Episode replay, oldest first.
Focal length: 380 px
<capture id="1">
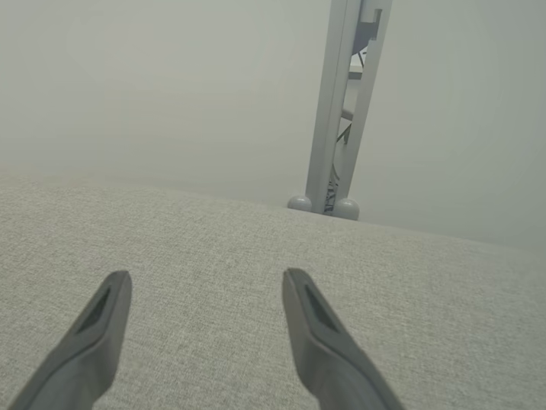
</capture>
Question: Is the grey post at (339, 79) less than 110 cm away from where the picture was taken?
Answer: yep

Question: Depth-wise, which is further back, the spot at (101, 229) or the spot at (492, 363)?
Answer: The spot at (101, 229) is the more distant one.

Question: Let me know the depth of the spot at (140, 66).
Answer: The camera is 60.5 cm from the spot at (140, 66).

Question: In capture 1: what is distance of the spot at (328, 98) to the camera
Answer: That's 57.8 cm.

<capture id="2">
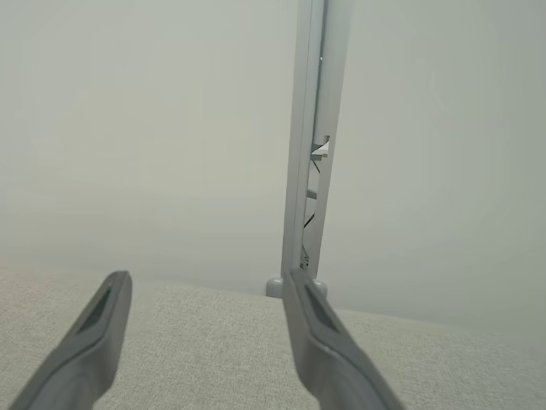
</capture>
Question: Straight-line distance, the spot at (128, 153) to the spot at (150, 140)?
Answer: 5.6 cm or so.

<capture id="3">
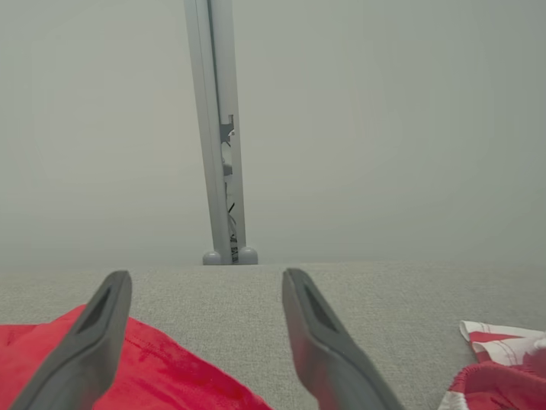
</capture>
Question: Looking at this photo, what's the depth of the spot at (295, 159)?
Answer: Somewhere near 71.2 cm.

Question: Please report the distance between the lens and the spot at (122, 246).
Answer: Maybe 75.7 cm.

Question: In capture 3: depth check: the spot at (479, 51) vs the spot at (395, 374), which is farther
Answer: The spot at (479, 51) is more distant.

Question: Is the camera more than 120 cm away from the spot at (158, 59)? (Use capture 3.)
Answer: nope

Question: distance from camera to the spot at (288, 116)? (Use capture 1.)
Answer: The depth is 59.8 cm.

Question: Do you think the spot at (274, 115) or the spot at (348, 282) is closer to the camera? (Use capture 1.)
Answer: Looks like the spot at (348, 282).

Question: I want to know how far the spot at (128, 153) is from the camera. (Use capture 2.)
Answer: I'd estimate 69.3 cm.

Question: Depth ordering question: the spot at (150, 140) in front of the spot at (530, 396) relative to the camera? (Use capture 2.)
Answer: nope

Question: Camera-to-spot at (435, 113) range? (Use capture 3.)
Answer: The depth is 68.6 cm.

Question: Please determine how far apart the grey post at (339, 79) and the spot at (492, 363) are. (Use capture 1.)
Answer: About 44.5 cm apart.

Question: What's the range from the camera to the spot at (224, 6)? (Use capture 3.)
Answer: Somewhere near 62.4 cm.

